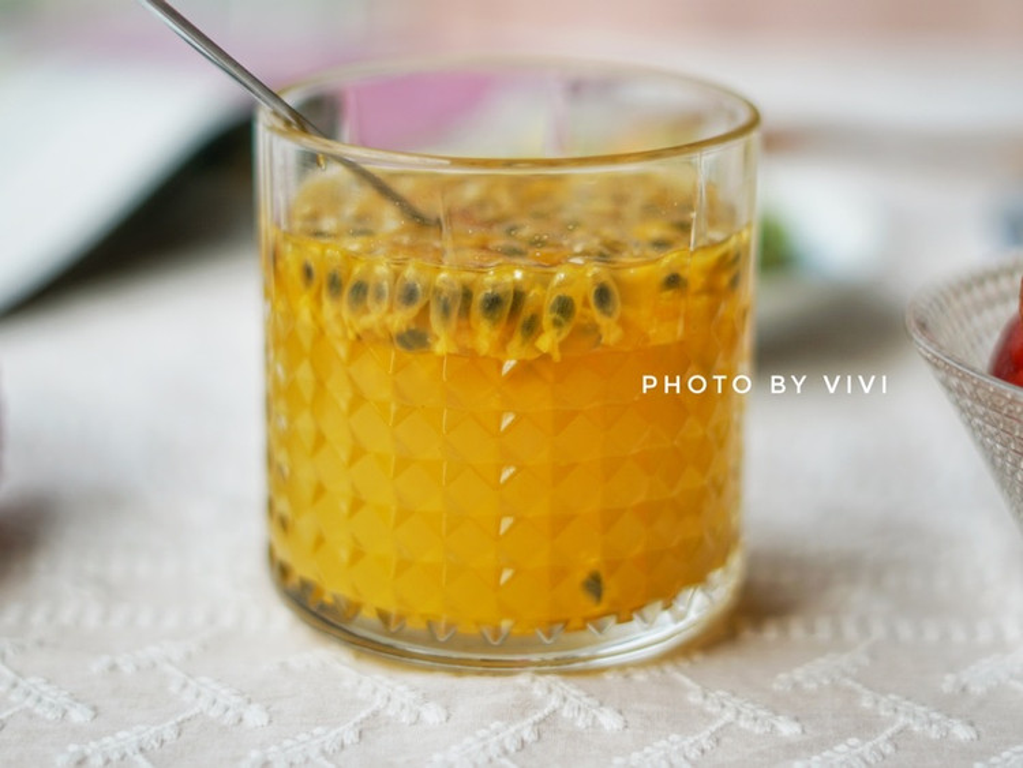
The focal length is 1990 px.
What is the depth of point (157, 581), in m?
0.354
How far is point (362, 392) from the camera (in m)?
0.316
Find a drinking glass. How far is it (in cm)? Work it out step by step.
Position in the image: (506, 359)
Edge pixels: (506, 666), (510, 60)
Size in the image = √((510 - 506)² + (666 - 60)²) = 606 px
Physical size ≈ 9.7 cm
Distance = focal length × physical size / size in the image = 1990 × 9.7 / 606 = 31.9 cm
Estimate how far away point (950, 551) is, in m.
0.369
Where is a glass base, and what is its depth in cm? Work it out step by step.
Position in the image: (542, 643)
Edge pixels: (308, 622), (726, 614)
Size in the image = √((726 - 308)² + (622 - 614)²) = 418 px
Physical size ≈ 6.8 cm
Distance = focal length × physical size / size in the image = 1990 × 6.8 / 418 = 32.4 cm
